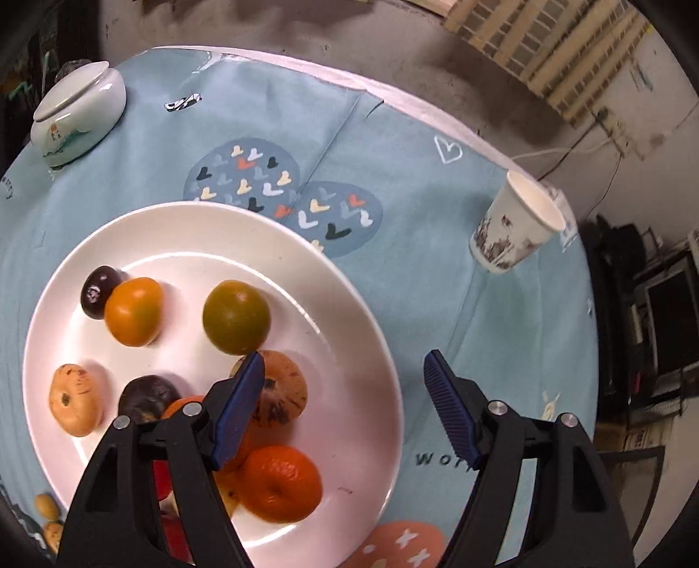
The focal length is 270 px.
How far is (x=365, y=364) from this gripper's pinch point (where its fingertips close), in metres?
0.021

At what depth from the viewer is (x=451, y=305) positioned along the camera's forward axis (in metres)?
0.205

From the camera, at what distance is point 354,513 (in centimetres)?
11.1

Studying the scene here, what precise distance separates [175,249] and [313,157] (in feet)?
0.472

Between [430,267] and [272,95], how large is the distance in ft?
0.844

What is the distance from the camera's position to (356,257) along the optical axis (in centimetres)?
19.7

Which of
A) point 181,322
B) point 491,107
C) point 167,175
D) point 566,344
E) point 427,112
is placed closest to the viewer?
point 181,322

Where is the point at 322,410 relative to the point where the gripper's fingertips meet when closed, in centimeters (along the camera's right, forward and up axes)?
(-1.5, 1.6, -3.6)

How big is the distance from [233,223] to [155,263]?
61mm

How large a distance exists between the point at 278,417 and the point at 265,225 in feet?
0.349

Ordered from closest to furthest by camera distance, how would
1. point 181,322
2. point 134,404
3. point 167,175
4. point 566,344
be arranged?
point 134,404
point 181,322
point 167,175
point 566,344

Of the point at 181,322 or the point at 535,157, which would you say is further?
the point at 535,157

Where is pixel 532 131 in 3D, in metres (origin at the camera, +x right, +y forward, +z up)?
(0.594, 0.597, 0.492)

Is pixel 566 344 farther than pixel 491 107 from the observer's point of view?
No

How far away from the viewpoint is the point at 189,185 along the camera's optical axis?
181 mm

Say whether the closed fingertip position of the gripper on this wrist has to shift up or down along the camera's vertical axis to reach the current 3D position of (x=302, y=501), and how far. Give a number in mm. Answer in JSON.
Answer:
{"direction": "down", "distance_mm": 63}

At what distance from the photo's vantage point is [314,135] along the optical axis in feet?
0.760

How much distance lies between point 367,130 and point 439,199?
10.6cm

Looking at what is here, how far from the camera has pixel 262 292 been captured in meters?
0.157

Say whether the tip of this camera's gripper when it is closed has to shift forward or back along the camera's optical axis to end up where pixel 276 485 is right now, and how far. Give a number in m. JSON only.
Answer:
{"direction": "back", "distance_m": 0.036}

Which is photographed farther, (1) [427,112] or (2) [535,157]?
(2) [535,157]

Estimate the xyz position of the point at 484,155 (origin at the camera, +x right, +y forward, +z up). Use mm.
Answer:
(188, 299, 177)

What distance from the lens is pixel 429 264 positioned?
21.3 centimetres

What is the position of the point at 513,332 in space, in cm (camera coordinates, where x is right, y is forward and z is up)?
(15.4, 21.2, -4.3)

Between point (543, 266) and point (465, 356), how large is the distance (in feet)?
0.588

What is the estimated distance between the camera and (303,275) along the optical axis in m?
0.155

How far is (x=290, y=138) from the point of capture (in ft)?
0.734
